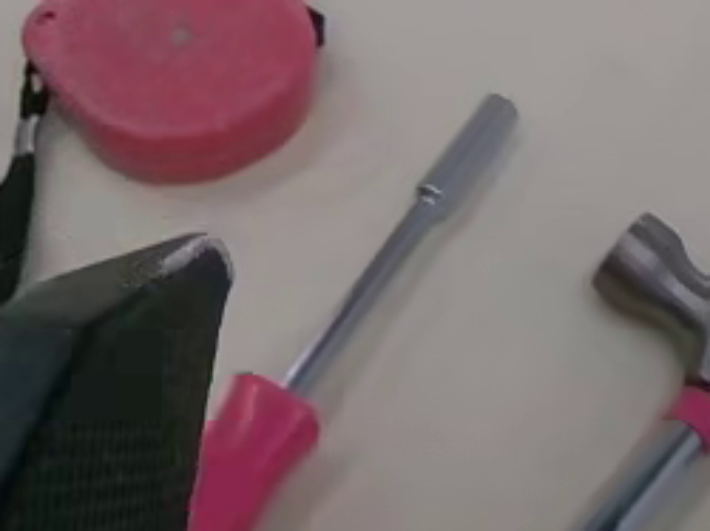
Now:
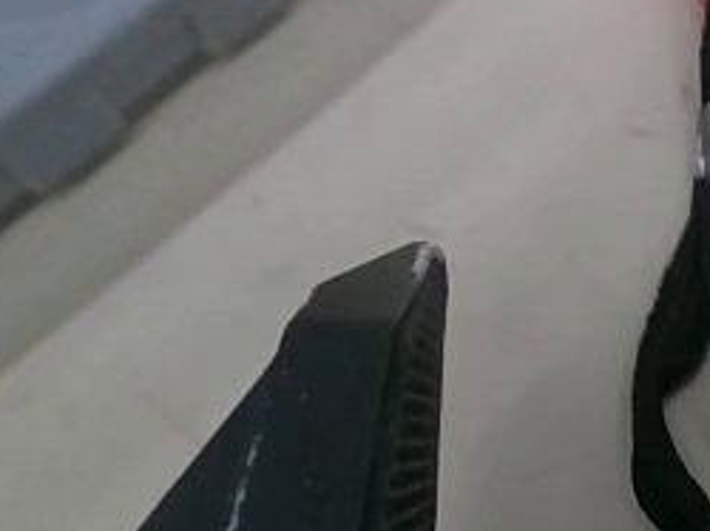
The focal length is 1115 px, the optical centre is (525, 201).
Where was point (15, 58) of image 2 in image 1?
out of view
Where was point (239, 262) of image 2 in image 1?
out of view
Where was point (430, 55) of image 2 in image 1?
out of view
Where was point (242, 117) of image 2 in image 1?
out of view
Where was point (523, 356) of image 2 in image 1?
out of view
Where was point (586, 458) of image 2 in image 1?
out of view
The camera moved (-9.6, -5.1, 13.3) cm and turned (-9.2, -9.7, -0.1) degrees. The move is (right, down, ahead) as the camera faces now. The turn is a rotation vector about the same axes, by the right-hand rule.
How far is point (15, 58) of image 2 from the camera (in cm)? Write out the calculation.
Match in image 1: out of view, so can't triangulate
Depth by eye ≈ 11.7 cm
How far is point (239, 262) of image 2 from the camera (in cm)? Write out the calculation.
Match in image 1: out of view, so can't triangulate
Depth by eye ≈ 12.8 cm
